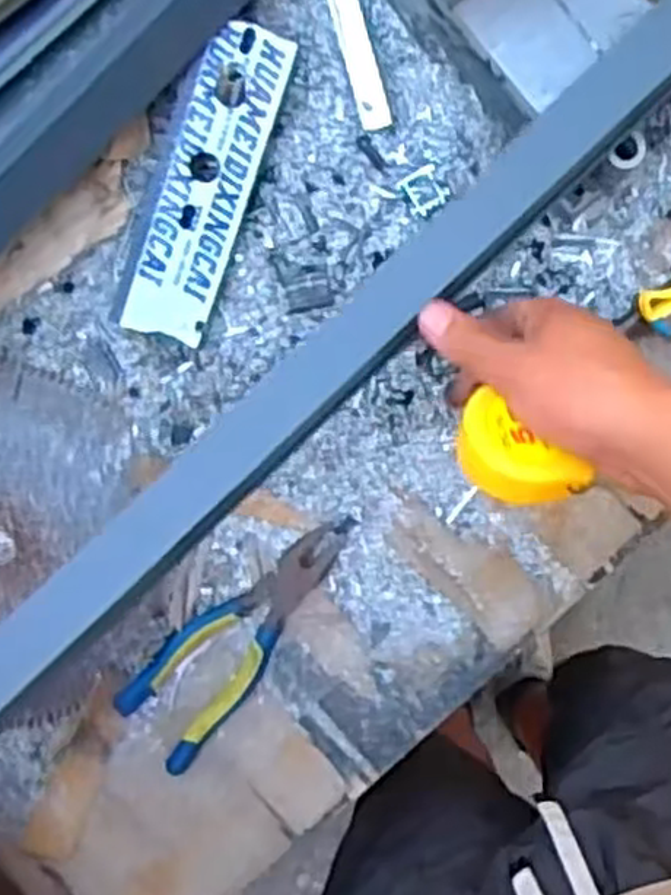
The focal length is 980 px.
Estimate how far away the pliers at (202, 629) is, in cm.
66.8
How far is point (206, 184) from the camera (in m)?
0.622
